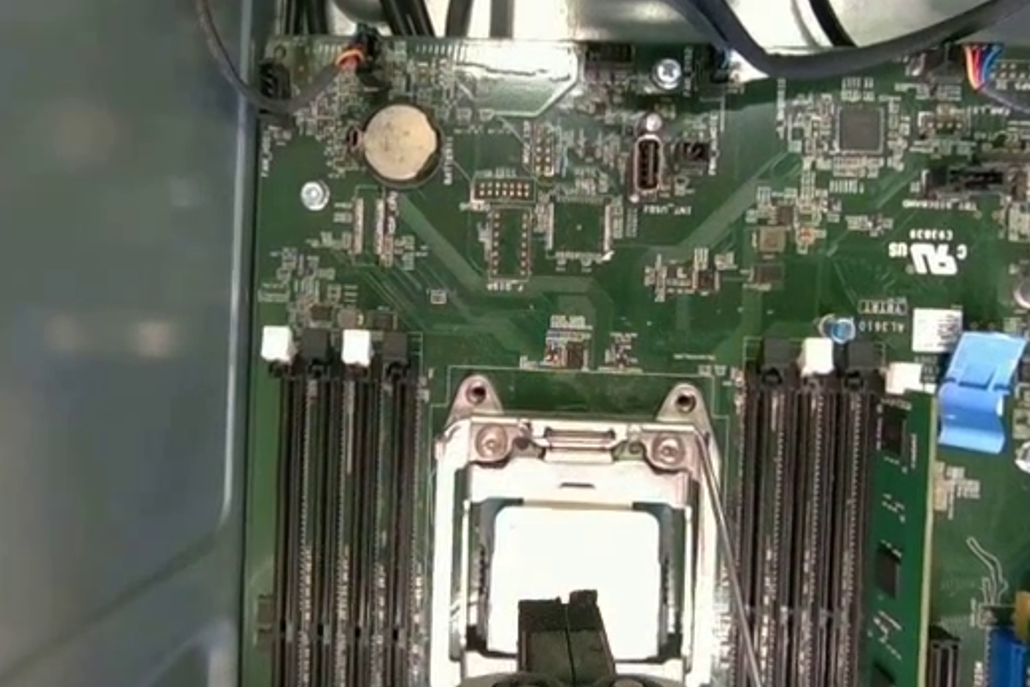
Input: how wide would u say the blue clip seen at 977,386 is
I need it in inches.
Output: About 0.6 inches
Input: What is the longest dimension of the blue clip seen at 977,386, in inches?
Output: About 1.2 inches
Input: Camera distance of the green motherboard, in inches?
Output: About 8.4 inches
